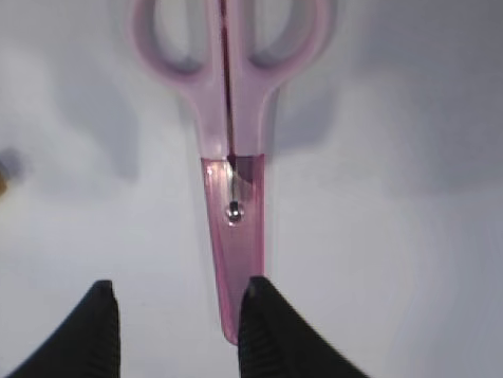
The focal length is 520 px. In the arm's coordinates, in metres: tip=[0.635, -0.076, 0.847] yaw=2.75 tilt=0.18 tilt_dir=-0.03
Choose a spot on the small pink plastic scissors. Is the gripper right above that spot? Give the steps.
Small pink plastic scissors: pixel (229, 141)
Where the gripper would land: (197, 195)
Gap right in the picture ~ 0.009 m
Gap up in the picture ~ 0.020 m
Picture right, in the arm's axes = (cos(yaw), sin(yaw)) = (cos(2.75), sin(2.75)) = (-0.924, 0.382)
Picture up, in the arm's axes = (-sin(yaw), cos(yaw)) = (-0.382, -0.924)
Move = gap right * picture right + gap up * picture up = 0.009 * (-0.924, 0.382) + 0.020 * (-0.382, -0.924) = (-0.016, -0.015) m
New position = tip + move = (0.635, -0.076) + (-0.016, -0.015) = (0.619, -0.091) m
Distance to move = sqrt((-0.016)**2 + (-0.015)**2) = 0.022 m
Lined up (within 0.02 m)? 0.022 >= 0.02, so no
